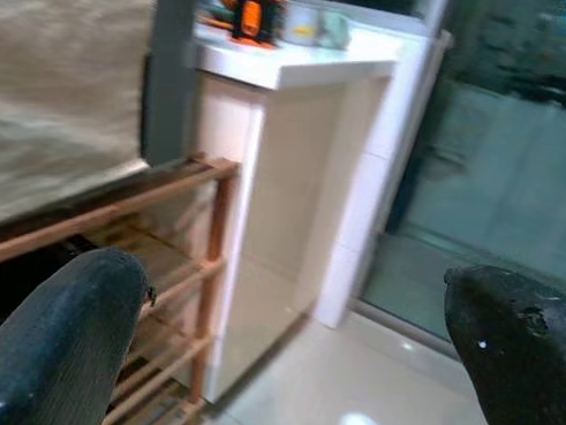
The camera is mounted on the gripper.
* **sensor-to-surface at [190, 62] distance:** 59.5 centimeters.
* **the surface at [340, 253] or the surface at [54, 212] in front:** The surface at [54, 212].
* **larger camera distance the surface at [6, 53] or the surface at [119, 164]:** The surface at [119, 164].
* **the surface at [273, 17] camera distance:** 78.7 centimeters.
